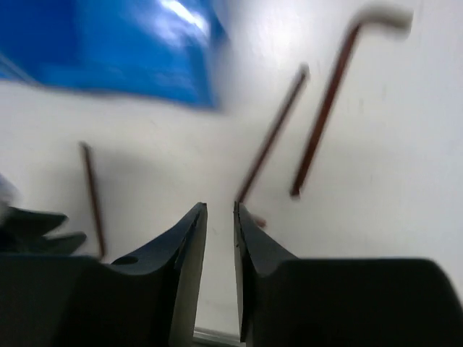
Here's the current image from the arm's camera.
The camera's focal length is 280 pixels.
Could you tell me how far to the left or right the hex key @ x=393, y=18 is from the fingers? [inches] Right by 5.3 inches.
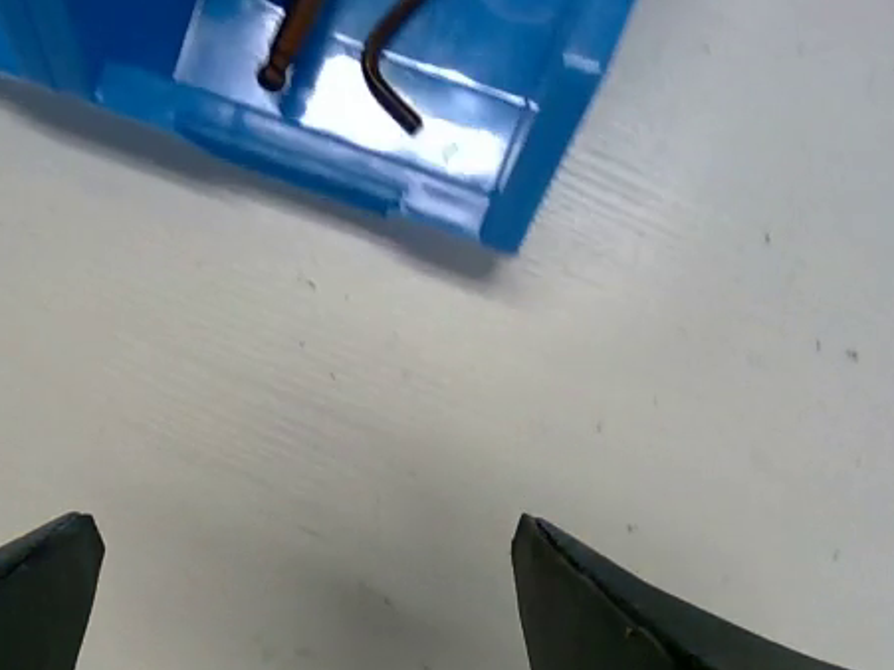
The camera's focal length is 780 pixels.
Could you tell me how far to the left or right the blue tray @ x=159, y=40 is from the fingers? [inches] Left by 2.2 inches.
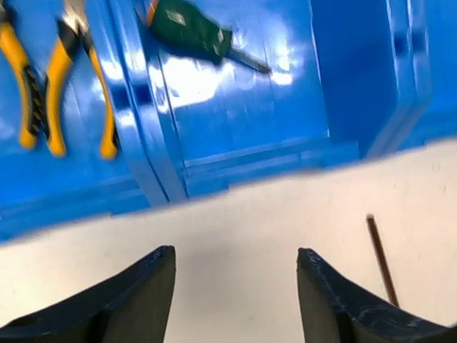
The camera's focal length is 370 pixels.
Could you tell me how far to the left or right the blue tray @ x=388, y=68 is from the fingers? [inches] Right by 3.3 inches.
